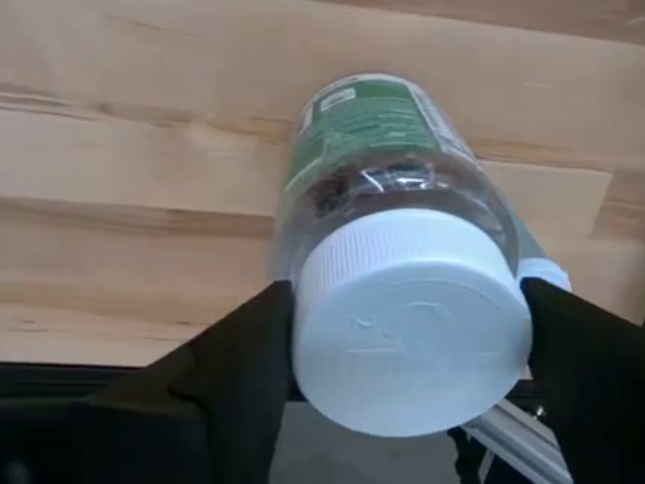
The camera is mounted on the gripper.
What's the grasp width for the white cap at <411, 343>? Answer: The white cap at <411, 343>: about 4.4 cm.
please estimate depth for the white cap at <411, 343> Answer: The depth is 9.1 cm.
